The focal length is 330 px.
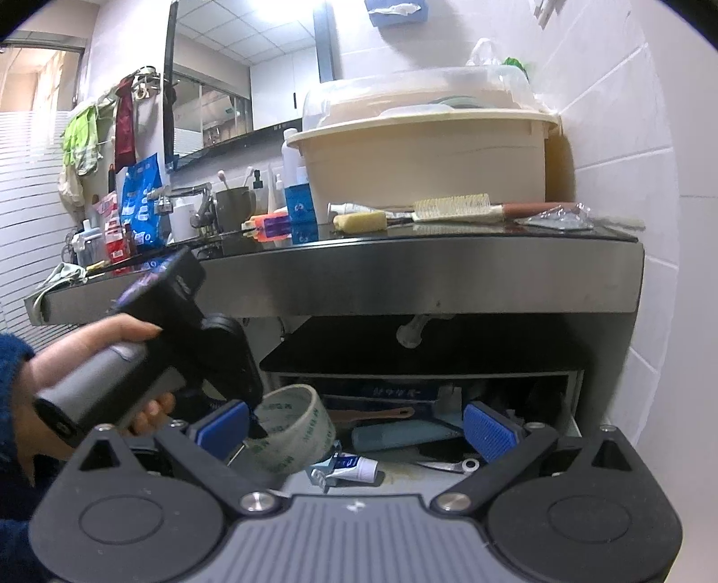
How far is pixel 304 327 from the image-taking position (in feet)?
2.057

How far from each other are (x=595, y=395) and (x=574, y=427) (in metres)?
0.076

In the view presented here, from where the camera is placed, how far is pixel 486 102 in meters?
0.391

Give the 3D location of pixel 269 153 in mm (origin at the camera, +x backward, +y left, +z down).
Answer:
(-853, 252, -498)

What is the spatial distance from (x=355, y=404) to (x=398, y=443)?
101 millimetres

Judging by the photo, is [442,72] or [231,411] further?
[442,72]

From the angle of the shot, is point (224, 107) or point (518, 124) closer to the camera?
point (518, 124)

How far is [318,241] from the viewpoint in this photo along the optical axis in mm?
329

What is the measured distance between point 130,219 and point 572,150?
118.8 centimetres

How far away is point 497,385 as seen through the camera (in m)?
0.456

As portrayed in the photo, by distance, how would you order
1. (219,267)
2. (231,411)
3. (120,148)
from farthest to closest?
(120,148)
(219,267)
(231,411)

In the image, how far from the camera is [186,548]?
1.58 inches

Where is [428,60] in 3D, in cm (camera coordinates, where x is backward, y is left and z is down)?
(-60.7, -17.3, -64.0)

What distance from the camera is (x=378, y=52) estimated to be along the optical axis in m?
0.629

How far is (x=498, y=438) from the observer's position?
9.7cm

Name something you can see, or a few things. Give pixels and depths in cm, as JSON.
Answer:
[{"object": "yellow sponge", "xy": [359, 221], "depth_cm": 35.4}, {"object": "comb", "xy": [453, 209], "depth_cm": 37.3}, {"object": "small tube", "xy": [348, 467], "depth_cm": 42.6}, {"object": "countertop", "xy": [404, 274], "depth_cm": 31.5}]

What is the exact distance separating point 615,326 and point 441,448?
0.302 meters

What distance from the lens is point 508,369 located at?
1.347ft
